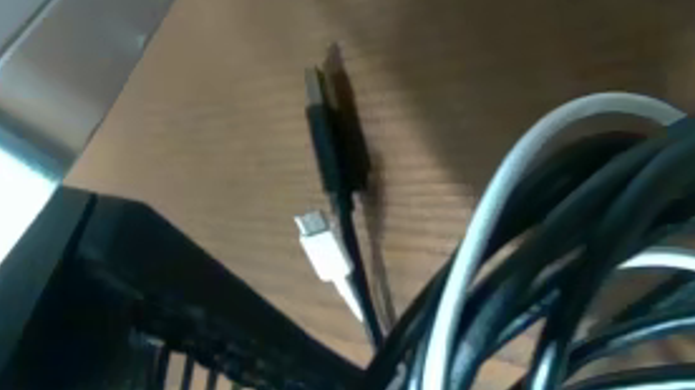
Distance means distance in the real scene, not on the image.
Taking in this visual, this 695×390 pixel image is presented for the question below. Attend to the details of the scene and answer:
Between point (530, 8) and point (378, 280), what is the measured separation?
0.099m

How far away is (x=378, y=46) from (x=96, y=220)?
0.110m

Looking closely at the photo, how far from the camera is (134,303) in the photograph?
14.3 cm

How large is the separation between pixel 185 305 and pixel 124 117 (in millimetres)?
277

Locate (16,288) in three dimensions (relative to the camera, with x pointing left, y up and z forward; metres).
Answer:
(0.050, -0.014, 0.133)

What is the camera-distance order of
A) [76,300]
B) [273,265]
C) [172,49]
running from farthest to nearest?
[172,49] > [273,265] > [76,300]

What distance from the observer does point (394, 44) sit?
22.7 cm

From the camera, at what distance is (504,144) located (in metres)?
0.196

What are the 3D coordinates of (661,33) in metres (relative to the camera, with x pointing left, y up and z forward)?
(-0.062, 0.032, 0.156)

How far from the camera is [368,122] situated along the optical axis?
241mm

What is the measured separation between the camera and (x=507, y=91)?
193 millimetres

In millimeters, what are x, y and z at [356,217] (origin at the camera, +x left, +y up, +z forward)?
(-4, -7, 253)

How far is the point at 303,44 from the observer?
266 mm

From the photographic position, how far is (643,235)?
0.335 ft

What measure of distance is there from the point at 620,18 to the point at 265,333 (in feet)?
0.310

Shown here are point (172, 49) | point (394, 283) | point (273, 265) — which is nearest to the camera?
point (394, 283)

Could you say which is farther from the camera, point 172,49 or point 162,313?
point 172,49

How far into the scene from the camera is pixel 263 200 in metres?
0.301

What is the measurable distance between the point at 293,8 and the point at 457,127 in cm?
8.5

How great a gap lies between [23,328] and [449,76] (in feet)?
0.399

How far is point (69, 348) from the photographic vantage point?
142mm

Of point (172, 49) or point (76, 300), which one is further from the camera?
point (172, 49)

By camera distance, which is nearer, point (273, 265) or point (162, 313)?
point (162, 313)
